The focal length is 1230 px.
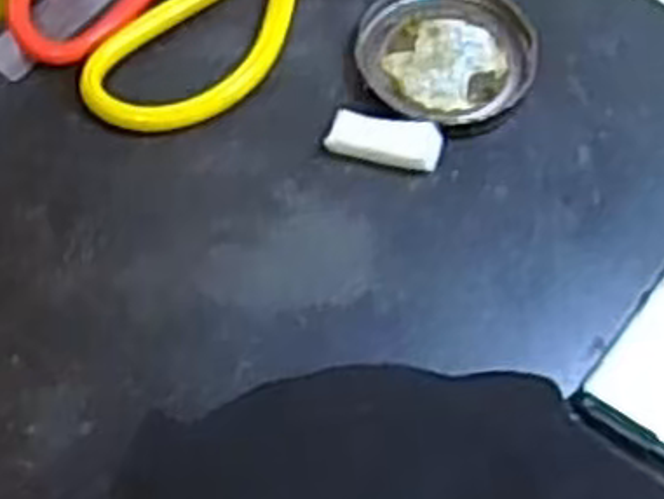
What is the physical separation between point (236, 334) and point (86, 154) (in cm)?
9.0

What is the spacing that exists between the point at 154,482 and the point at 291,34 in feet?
0.736

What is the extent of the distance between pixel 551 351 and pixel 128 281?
0.463 feet

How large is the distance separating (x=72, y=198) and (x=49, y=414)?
0.079 m

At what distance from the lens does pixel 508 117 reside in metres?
0.441

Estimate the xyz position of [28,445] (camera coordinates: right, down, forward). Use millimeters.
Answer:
(-95, 61, 392)

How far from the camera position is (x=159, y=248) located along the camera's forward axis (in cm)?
42.2

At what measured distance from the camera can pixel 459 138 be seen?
1.433 feet

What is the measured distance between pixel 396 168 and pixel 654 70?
0.343 ft

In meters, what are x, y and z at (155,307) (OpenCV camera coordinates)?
(-0.058, 0.019, 0.412)

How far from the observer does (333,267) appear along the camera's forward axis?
417 millimetres

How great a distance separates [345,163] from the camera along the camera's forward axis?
0.434 m

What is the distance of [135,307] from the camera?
0.412 metres

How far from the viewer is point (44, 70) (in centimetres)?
45.5

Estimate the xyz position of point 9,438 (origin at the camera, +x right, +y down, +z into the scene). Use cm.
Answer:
(-10.1, 5.9, 39.4)

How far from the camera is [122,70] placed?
0.450m

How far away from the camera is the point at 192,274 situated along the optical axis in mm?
417

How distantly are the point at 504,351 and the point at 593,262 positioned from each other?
0.044 metres
